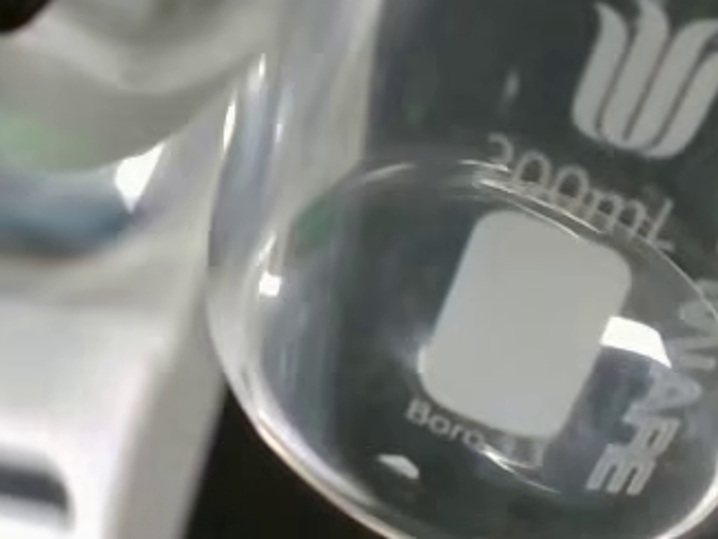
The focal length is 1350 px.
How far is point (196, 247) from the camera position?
196 millimetres

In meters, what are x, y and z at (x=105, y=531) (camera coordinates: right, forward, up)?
(-0.032, 0.167, -0.033)

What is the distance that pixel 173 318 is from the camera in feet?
0.603

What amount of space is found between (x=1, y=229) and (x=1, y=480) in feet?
0.115

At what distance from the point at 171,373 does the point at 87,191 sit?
0.102 ft

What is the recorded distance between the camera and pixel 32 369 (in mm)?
174

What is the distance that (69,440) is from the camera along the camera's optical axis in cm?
17.0

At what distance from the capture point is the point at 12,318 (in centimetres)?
17.9

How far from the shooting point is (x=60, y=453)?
0.169 m

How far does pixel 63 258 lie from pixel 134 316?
0.041 ft

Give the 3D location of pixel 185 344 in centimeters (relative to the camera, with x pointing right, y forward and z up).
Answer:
(-2.4, 18.5, -1.0)

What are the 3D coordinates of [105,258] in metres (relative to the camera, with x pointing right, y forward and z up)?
(-0.035, 0.182, 0.002)

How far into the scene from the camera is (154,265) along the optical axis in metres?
0.186

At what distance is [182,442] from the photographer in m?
0.194

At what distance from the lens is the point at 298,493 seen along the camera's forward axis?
0.241 metres
